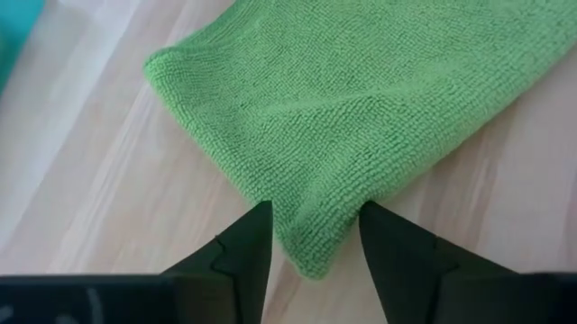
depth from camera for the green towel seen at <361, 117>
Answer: 4.8 inches.
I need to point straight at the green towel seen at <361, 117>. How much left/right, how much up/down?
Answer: Right by 0.7 inches and up by 1.3 inches.
